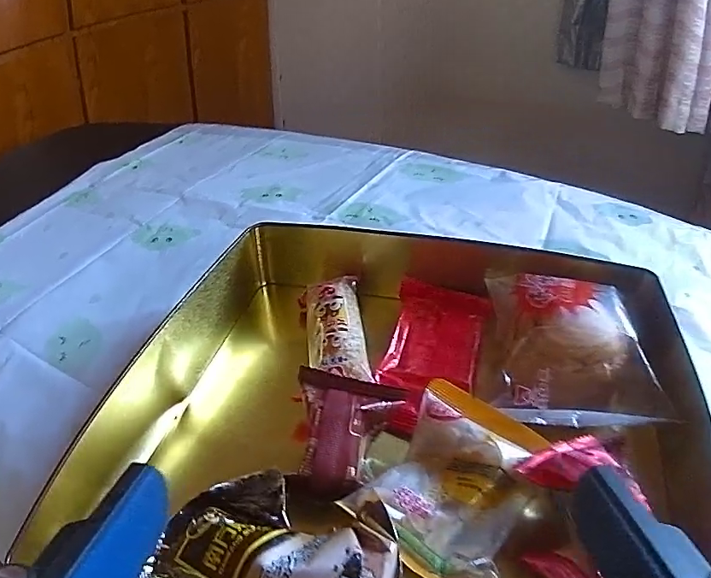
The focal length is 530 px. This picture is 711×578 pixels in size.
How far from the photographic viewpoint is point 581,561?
16.8 cm

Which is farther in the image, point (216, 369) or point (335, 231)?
point (335, 231)

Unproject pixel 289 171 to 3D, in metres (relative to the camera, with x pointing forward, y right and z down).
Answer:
(0.563, -0.073, -0.129)

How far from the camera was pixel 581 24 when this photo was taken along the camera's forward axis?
111.1cm

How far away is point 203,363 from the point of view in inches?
12.19

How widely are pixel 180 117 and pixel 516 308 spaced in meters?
1.374

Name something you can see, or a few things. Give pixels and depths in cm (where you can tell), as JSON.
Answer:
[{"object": "brown packet", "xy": [288, 567], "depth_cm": 16.4}, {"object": "clear bag", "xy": [570, 345]}, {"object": "open gold tin", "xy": [168, 404], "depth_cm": 27.4}]

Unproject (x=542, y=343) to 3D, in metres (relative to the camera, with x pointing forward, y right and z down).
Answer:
(0.252, 0.094, 0.027)

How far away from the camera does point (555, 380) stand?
24.0 centimetres

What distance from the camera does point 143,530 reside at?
9.3 cm

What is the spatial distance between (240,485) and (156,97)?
1.350 m

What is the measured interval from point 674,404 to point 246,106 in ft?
5.432

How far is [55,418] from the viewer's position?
0.906 ft

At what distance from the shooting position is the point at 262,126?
5.788 feet

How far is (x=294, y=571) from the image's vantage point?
0.531 ft

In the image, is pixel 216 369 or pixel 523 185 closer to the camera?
pixel 216 369

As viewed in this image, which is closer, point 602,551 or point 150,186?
point 602,551

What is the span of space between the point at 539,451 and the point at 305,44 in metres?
1.666
